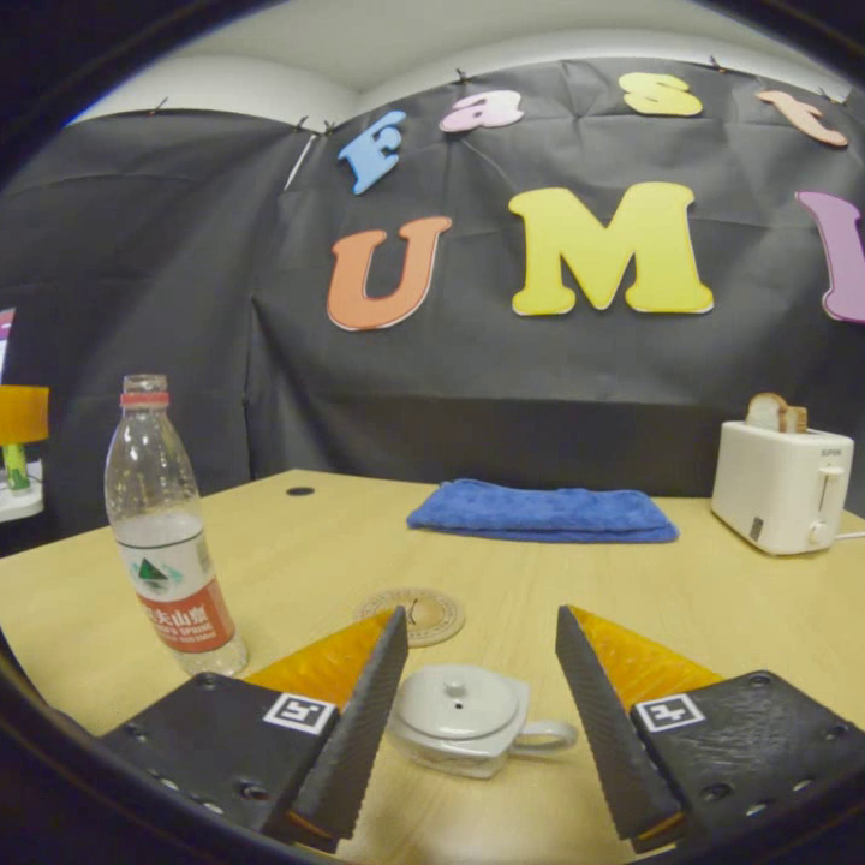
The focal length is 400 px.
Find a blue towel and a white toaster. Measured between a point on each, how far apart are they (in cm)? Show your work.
Blue towel: pixel (473, 508), depth ≈ 58.4 cm
White toaster: pixel (783, 470), depth ≈ 35.5 cm
Difference in the image plane ≈ 36.1 cm
Depth difference = 58.4 − 35.5 = 22.9 cm
Straight-line distance = √(difference in the image plane² + depth difference²) = √(36.1² + 22.9²) = 42.8 cm
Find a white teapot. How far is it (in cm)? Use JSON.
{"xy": [458, 728], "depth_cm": 12.0}
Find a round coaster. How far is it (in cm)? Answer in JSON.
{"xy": [436, 616], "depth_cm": 31.1}
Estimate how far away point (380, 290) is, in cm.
76.0
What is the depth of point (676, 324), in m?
0.559
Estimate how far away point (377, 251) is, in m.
0.740
